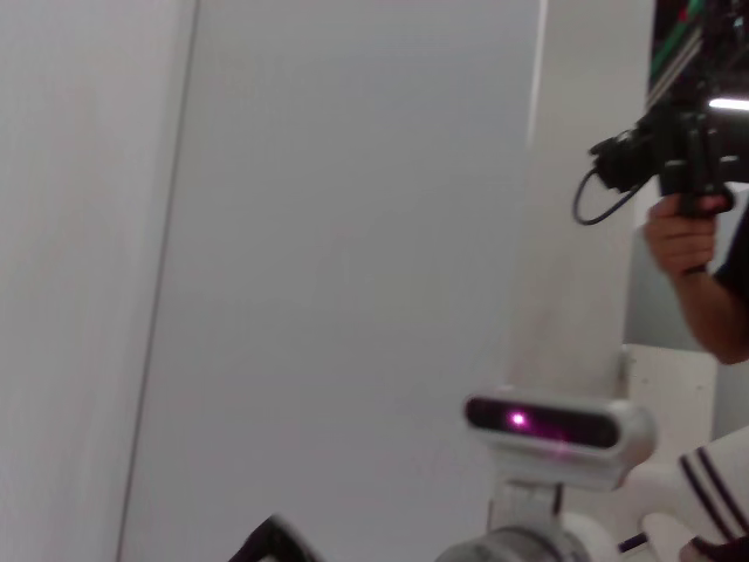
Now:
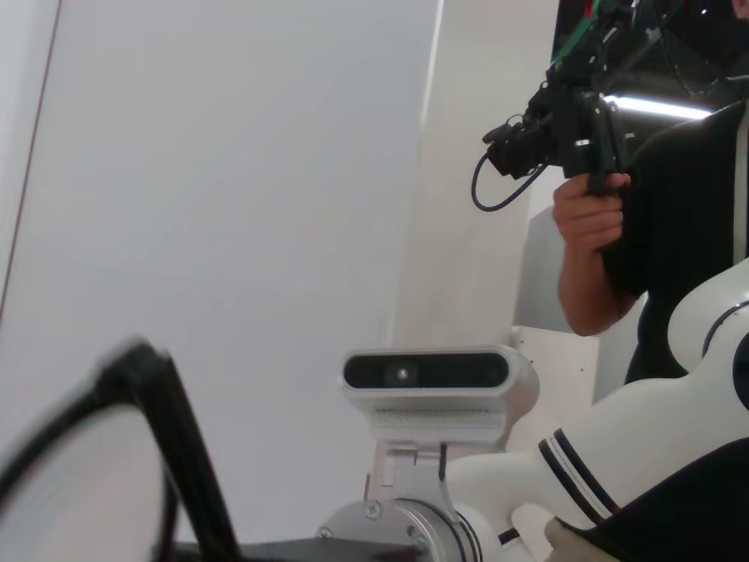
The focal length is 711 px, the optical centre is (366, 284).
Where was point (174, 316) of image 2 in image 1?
[301, 349]
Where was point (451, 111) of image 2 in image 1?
[549, 131]
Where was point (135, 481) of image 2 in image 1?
[270, 503]
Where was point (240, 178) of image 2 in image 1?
[356, 218]
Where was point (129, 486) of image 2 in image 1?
[265, 507]
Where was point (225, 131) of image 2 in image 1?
[340, 175]
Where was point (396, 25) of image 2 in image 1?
[498, 64]
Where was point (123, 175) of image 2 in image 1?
[251, 220]
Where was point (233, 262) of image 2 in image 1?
[352, 297]
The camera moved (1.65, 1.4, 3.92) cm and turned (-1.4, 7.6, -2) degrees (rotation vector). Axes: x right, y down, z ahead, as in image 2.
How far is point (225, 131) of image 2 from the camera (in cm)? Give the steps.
In image 1: (340, 175)
Lens distortion: small
Without the rotation = (340, 175) rotated by (1.4, -7.6, 2) degrees = (248, 153)
Parallax in x = 248 - 225 = 23 px
Pixels from centre = 248 - 366 = -118 px
Depth = (focal length · move right - pixels from centre · move ahead) / parallax = (711 · 1.65 - (-118) · 3.92) / 23 = (1173.15 - (-462.56)) / 23 = 1635.71 / 23 = 71.1 cm
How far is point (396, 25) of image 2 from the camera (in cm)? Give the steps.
In image 1: (498, 64)
Lens distortion: small
Without the rotation = (498, 64) rotated by (1.4, -7.6, 2) degrees = (411, 52)
Parallax in y = 52 - 25 = 27 px
Pixels from centre = 52 - 284 = -232 px
Depth = (focal length · move down - pixels from centre · move ahead) / parallax = (711 · 1.4 - (-232) · 3.92) / 27 = (995.4 - (-909.44)) / 27 = 1904.84 / 27 = 70.5 cm
